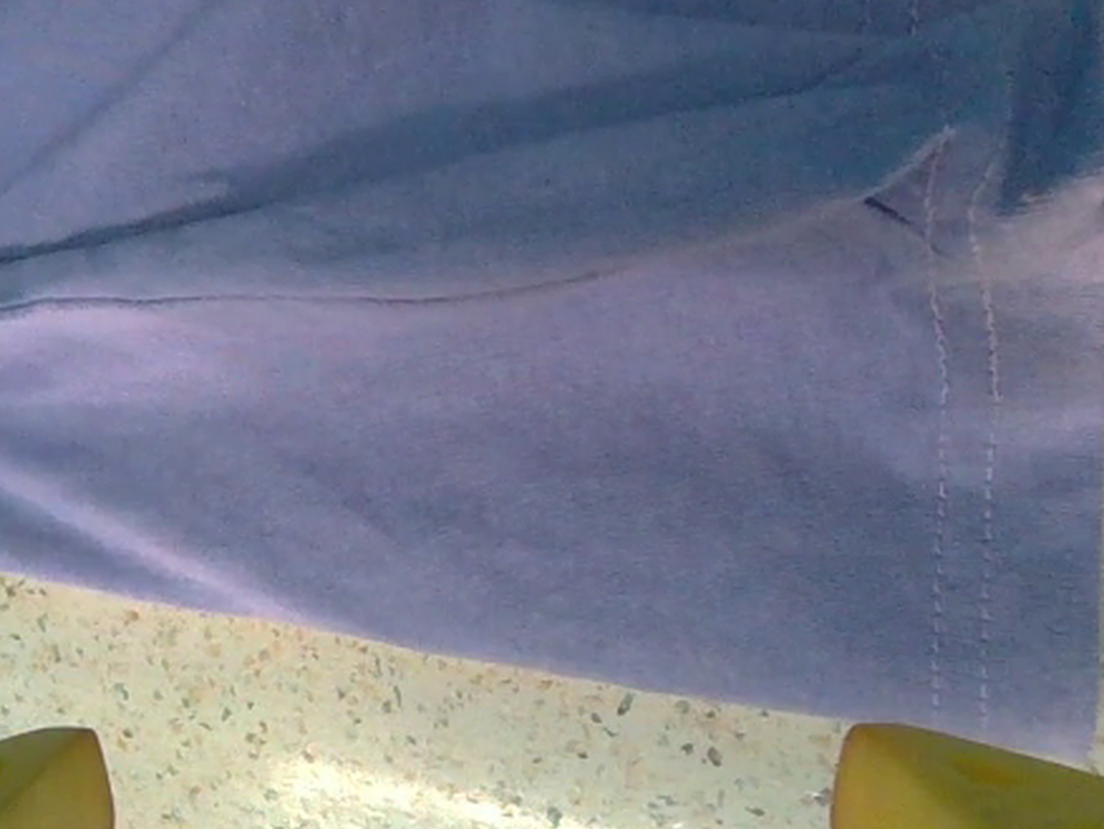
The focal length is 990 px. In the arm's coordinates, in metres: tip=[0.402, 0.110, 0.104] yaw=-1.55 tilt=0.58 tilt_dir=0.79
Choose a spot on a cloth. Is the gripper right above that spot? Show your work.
Cloth: at (404, 142)
Spot straight below the gripper: (679, 577)
Offset right in the picture ≈ -0.053 m
Offset up in the picture ≈ 0.081 m
Picture right, in the arm's axes = (cos(yaw), sin(yaw)) = (cos(-1.55), sin(-1.55)) = (0.021, -1.000)
Picture up, in the arm's axes = (-sin(yaw), cos(yaw)) = (1.000, 0.021)
Move = offset right · picture right + offset up · picture up = -0.053 · (0.021, -1.000) + 0.081 · (1.000, 0.021) = (0.080, 0.055) m
Target = tip + move = (0.402, 0.110) + (0.080, 0.055) = (0.482, 0.165) m
Length of the move = √(0.080² + 0.055²) = 0.097 m
Lined up (within 0.02 m)? 0.097 ≥ 0.02, so no
